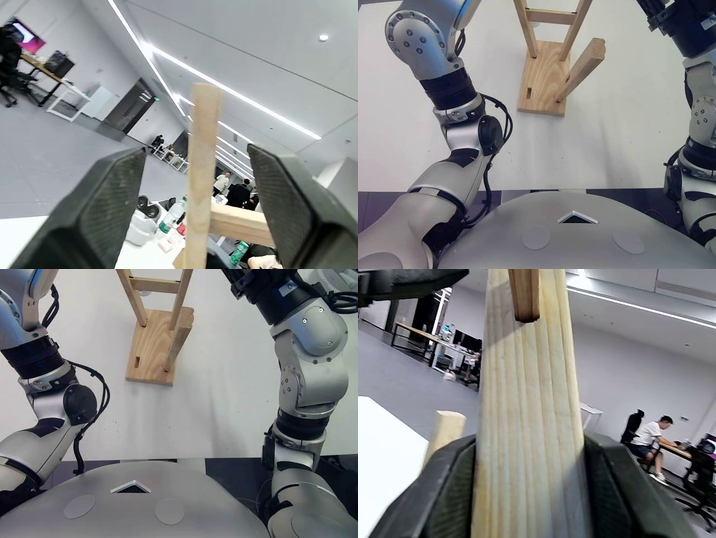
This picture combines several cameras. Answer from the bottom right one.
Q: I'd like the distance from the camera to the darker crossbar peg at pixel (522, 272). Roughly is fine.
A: around 8 centimeters
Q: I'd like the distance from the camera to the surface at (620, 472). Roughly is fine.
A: around 6 centimeters
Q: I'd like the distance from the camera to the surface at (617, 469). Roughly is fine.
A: around 6 centimeters
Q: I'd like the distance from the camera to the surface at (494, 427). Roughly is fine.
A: around 8 centimeters
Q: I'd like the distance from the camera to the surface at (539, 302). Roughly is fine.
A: around 9 centimeters
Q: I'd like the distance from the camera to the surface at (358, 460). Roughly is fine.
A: around 46 centimeters
